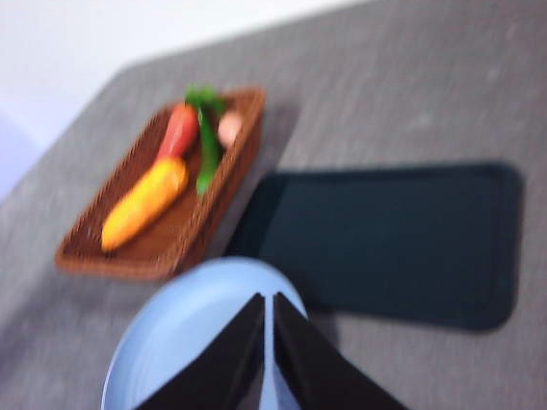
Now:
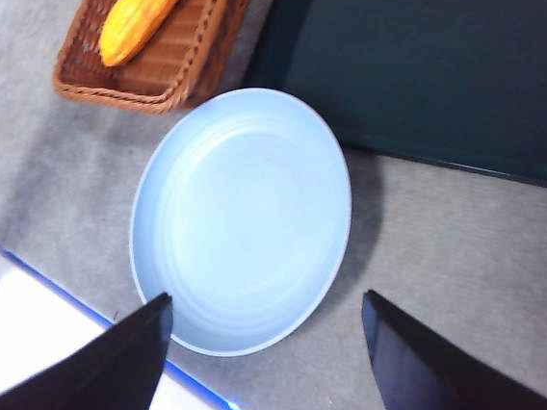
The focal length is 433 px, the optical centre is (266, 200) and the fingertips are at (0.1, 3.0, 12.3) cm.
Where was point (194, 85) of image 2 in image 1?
[183, 257]
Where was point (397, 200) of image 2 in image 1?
[351, 348]
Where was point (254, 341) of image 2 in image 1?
out of view
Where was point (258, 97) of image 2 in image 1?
[237, 264]
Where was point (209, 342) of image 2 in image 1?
out of view
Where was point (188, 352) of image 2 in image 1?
out of view
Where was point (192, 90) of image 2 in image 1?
[181, 262]
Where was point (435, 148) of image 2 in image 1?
[377, 306]
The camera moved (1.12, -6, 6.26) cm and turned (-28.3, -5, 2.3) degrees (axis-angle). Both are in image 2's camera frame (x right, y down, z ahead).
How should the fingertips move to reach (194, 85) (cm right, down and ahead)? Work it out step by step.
Match in image 1: (183, 257)
Lens distortion: small
With the camera's turn undone = (183, 257) rotated by (28.3, 5, -2.3) degrees = (217, 39)
Parallax in y = 39 - 85 = -46 px
Pixels from centre = 39 - 200 = -161 px
Depth = (focal length * move down - pixels from centre * move ahead) / parallax = (433 * (-6) - (-161) * 6.26) / (-46) = (-2598 - (-1007.86)) / (-46) = -1590.14 / (-46) = 34.6 cm
Right of the camera = (x - centre x) * depth / focal length = (194 - 266) * 34.6 / 433 = -5.8 cm
Down from the camera = (y - centre y) * depth / focal length = (85 - 200) * 34.6 / 433 = -9.2 cm
From the fingertips = (right, down, depth) - fingertips = (-5.8, -9.2, 34.6) - (0.1, 3.0, 12.3) = (-5.9, -12.2, 22.3) cm
Between the fingers? no
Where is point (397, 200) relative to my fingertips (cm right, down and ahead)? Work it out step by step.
Match in image 1: (351, 348)
Lens distortion: small
With the camera's turn undone = (351, 348) rotated by (28.3, 5, -2.3) degrees = (389, 125)
Parallax in y = 125 - 200 = -75 px
Pixels from centre = 125 - 200 = -75 px
Depth = (focal length * move down - pixels from centre * move ahead) / parallax = (433 * (-6) - (-75) * 6.26) / (-75) = (-2598 - (-469.5)) / (-75) = -2128.5 / (-75) = 28.4 cm
Right of the camera = (x - centre x) * depth / focal length = (397 - 266) * 28.4 / 433 = 8.6 cm
Down from the camera = (y - centre y) * depth / focal length = (200 - 200) * 28.4 / 433 = 0.0 cm
From the fingertips = (right, down, depth) - fingertips = (8.6, 0.0, 28.4) - (0.1, 3.0, 12.3) = (8.5, -3.0, 16.1) cm
Between the fingers? no
